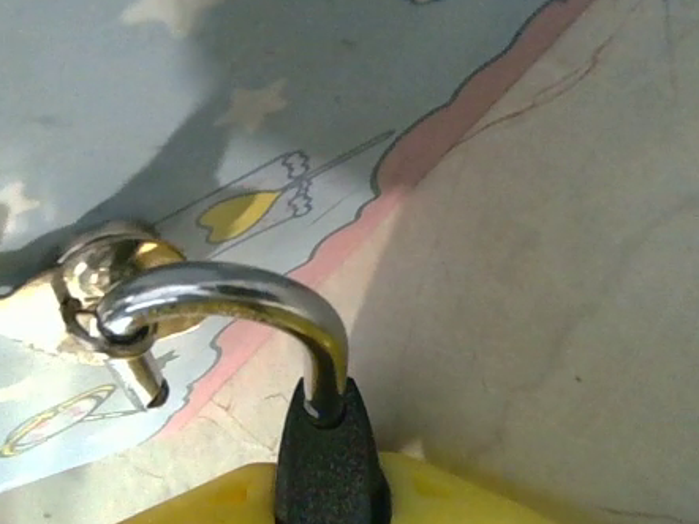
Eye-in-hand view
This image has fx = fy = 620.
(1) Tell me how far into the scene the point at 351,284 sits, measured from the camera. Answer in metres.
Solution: 0.099 metres
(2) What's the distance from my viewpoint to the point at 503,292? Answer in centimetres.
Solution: 8.0 centimetres
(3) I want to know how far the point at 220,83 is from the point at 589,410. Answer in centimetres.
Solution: 5.6 centimetres
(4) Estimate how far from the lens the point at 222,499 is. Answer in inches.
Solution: 3.1 inches
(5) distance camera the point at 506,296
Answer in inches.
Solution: 3.2 inches
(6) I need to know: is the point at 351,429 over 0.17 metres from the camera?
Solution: no
